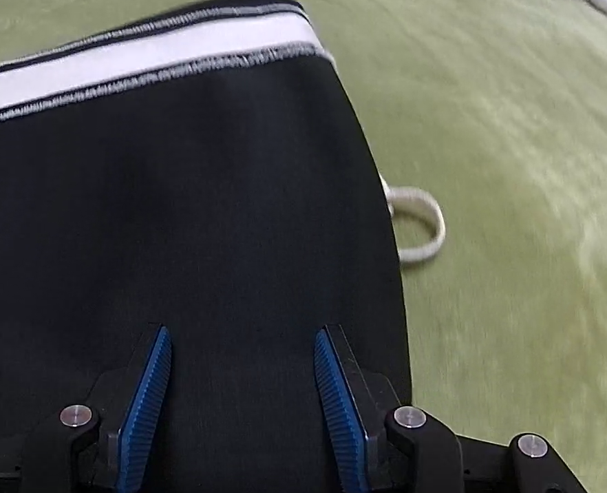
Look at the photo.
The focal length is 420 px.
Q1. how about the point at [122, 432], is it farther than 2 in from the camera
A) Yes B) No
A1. A

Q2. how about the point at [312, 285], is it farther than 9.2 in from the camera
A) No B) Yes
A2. A

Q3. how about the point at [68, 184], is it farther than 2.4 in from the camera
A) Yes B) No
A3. A

